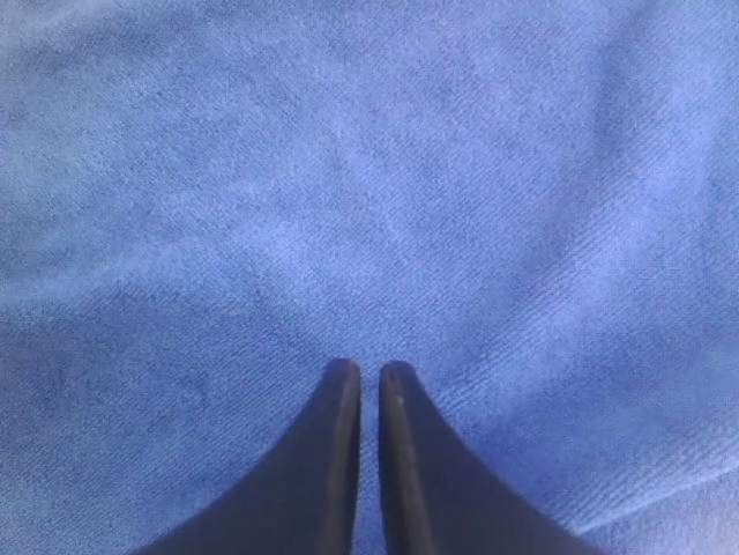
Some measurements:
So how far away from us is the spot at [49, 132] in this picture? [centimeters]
19.0 centimeters.

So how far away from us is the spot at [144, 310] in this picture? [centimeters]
18.0 centimeters.

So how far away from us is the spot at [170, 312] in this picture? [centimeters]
17.8 centimeters.

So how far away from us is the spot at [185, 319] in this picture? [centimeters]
17.7 centimeters.

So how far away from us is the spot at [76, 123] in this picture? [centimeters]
18.8 centimeters.

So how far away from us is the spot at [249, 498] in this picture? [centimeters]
6.9 centimeters.

